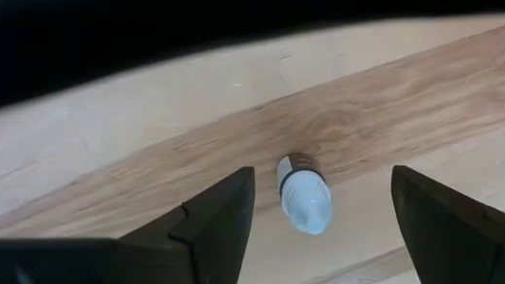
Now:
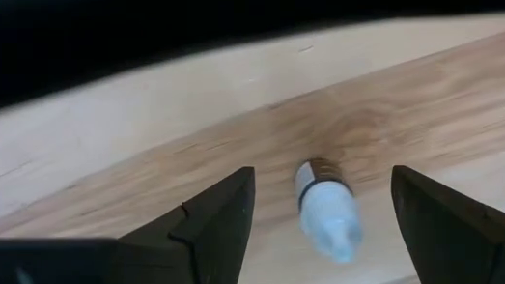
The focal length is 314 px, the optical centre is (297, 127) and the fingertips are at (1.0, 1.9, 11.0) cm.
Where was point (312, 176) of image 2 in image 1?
[290, 167]
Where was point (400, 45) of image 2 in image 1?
[365, 54]
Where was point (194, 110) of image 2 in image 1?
[186, 112]
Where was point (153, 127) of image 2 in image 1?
[148, 127]
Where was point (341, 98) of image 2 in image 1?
[315, 99]
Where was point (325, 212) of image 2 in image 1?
[302, 196]
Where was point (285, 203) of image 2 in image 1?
[269, 192]
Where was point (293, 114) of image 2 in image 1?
[274, 114]
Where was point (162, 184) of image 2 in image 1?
[158, 178]
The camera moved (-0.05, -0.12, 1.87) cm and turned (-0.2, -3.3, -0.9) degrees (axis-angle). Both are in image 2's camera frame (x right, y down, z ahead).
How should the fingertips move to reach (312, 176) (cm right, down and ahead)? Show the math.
In image 1: (290, 167)
Lens distortion: small
With the camera's turn undone = (290, 167) rotated by (0.2, 3.3, 0.9) degrees = (307, 166)
Shift in y = 166 − 176 = -10 px
Pixels from centre = 166 − 127 = 39 px
Depth = (focal length × move down − pixels from centre × move ahead) / shift = (314 × (-0.12) − 39 × 1.87) / (-10) = (-37.68 − 72.93) / (-10) = -110.61 / (-10) = 11.1 cm
Right of the camera = (x − centre x) × depth / focal length = (312 − 297) × 11.1 / 314 = 0.5 cm
Down from the camera = (y − centre y) × depth / focal length = (176 − 127) × 11.1 / 314 = 1.7 cm
Offset = (right, down, depth) − fingertips = (0.5, 1.7, 11.1) − (1.0, 1.9, 11.0) = (-0.5, -0.2, 0.1) cm
Between the fingers? yes
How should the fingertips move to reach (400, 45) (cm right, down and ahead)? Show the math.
In image 1: (365, 54)
Lens distortion: small
With the camera's turn undone = (365, 54) rotated by (0.2, 3.3, 0.9) degrees = (385, 53)
Shift in x = 385 − 400 = -15 px
Pixels from centre = 385 − 297 = 88 px
Depth = (focal length × move right − pixels from centre × move ahead) / shift = (314 × (-0.05) − 88 × 1.87) / (-15) = (-15.7 − 164.56) / (-15) = -180.26 / (-15) = 12.0 cm
Right of the camera = (x − centre x) × depth / focal length = (400 − 297) × 12.0 / 314 = 3.9 cm
Down from the camera = (y − centre y) × depth / focal length = (45 − 127) × 12.0 / 314 = -3.1 cm
Offset = (right, down, depth) − fingertips = (3.9, -3.1, 12.0) − (1.0, 1.9, 11.0) = (2.9, -5.0, 1.0) cm
Between the fingers? no
